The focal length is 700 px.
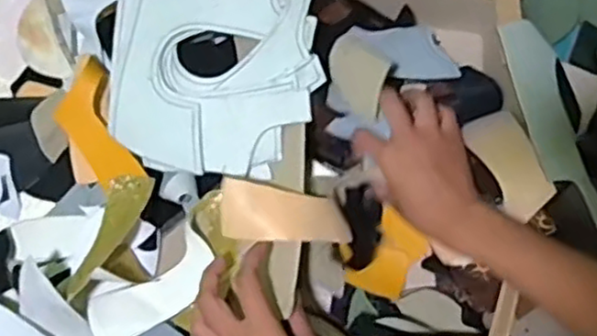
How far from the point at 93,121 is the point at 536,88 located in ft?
1.308

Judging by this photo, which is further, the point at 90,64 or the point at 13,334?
the point at 90,64

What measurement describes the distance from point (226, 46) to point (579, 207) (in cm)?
108.7

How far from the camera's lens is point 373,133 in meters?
0.596

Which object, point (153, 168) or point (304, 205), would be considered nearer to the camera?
point (304, 205)

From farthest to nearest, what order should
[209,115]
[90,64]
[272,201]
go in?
[90,64] → [209,115] → [272,201]

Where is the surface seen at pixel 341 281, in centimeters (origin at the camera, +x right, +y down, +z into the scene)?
(3.9, 10.1, 62.5)

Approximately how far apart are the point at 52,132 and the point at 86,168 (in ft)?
0.161

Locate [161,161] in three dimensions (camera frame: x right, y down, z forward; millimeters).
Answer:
(-120, -6, 622)

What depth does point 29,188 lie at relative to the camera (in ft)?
2.231

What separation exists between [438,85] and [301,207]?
17.4 centimetres

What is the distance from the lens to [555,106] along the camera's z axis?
1.822 ft

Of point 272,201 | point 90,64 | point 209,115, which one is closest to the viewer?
point 272,201

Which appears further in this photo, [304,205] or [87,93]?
[87,93]

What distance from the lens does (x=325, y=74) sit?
22.14 inches

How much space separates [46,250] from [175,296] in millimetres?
151

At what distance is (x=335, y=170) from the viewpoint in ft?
2.063

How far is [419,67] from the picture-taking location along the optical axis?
62.3 centimetres

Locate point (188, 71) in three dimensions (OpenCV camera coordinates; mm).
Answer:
(-98, -86, 624)

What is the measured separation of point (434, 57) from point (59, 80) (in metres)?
0.379

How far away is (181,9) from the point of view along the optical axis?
2.068 feet

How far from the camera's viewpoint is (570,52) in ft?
2.782

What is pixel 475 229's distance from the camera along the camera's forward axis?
1.715ft
